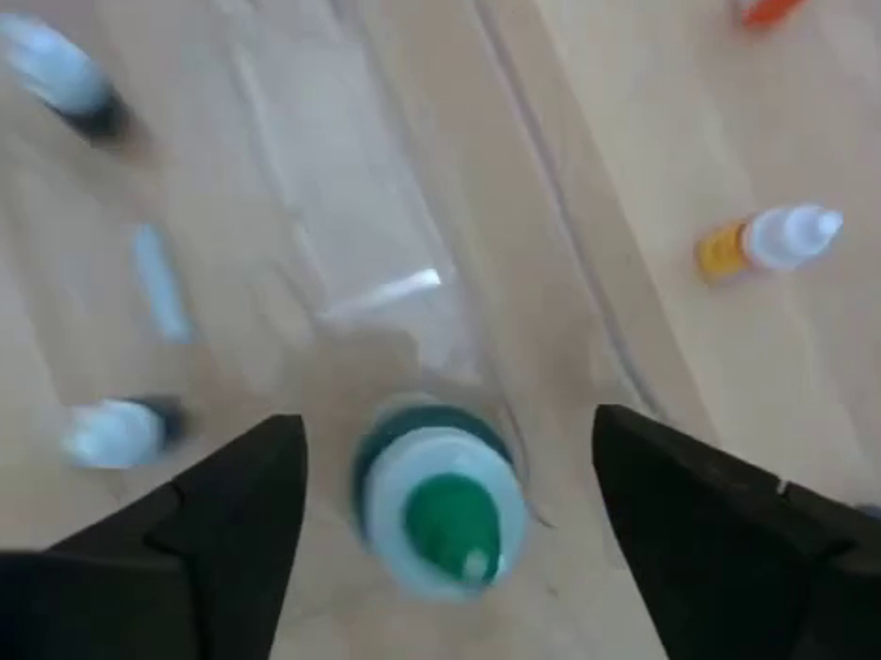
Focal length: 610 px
A ruler laid along the bottle at x=778, y=239 would read about 4.5cm.
In reality, the bottle at x=778, y=239 is 1.8cm wide.
